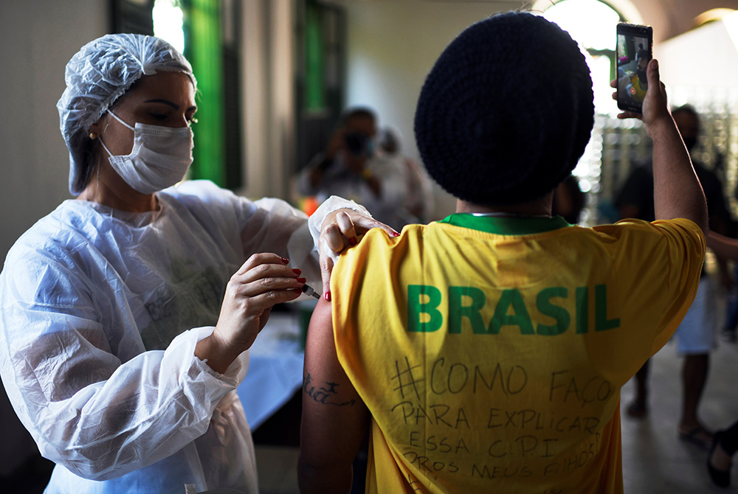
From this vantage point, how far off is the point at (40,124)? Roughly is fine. The depth of the point at (40,124) is 1.8 m.
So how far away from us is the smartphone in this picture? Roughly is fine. Along the camera's viewing axis, the smartphone is 1.4 m out.
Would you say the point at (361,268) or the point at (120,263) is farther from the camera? Looking at the point at (361,268) and the point at (120,263), the one further back is the point at (120,263).
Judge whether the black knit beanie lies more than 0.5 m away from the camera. Yes.
